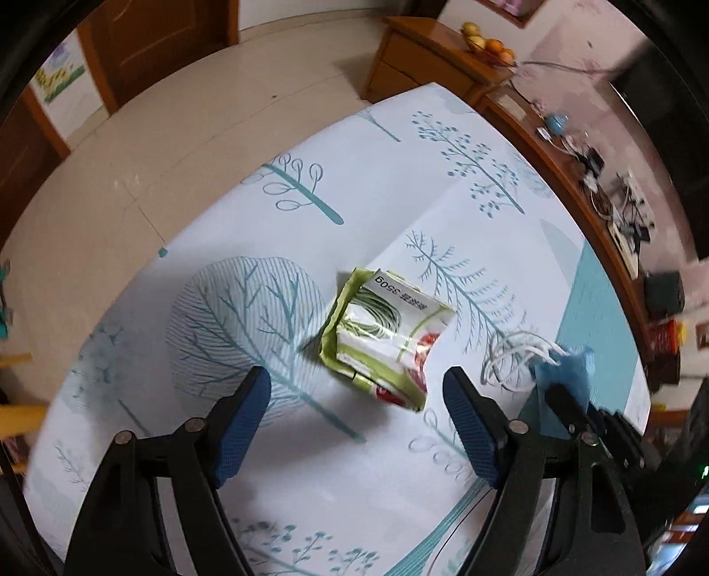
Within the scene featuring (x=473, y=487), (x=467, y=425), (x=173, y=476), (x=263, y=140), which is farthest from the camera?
(x=263, y=140)

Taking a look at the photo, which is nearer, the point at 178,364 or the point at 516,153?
the point at 178,364

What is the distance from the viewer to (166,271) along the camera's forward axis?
12.5 cm

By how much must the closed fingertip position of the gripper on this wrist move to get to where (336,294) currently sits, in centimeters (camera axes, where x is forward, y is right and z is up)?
(1.4, -0.8, 3.8)

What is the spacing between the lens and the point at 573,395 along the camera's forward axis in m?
0.132

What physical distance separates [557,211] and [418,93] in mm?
186

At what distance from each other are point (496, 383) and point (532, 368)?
0.130 ft

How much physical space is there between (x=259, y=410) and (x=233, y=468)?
0.031m

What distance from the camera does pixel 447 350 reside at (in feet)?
0.501

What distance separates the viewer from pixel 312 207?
152 millimetres

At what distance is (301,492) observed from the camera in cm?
11.7

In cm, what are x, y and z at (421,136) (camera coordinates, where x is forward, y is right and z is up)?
(18.7, 5.4, 13.2)

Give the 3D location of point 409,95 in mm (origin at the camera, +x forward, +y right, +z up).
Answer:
(199, 52, 192)

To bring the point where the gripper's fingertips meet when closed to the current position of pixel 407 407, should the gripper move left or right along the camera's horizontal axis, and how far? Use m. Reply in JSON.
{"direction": "right", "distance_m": 0.026}

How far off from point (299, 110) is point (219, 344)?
121.3 centimetres

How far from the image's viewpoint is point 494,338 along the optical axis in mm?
163

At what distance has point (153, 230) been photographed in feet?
2.391

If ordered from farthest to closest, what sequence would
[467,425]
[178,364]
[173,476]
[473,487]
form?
[473,487]
[178,364]
[467,425]
[173,476]

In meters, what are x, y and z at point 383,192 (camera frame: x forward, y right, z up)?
(0.165, 0.019, 0.069)

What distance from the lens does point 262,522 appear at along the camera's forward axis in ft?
0.353

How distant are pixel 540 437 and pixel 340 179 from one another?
168 millimetres

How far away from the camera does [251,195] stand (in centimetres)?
14.5

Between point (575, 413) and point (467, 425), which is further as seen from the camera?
point (575, 413)

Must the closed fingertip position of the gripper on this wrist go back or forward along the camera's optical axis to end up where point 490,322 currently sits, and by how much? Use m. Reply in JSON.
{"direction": "forward", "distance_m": 0.033}

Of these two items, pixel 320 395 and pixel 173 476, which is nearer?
pixel 173 476

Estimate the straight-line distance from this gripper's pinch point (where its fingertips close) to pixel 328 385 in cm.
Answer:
1.5

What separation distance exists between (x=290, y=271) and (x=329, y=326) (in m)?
0.037
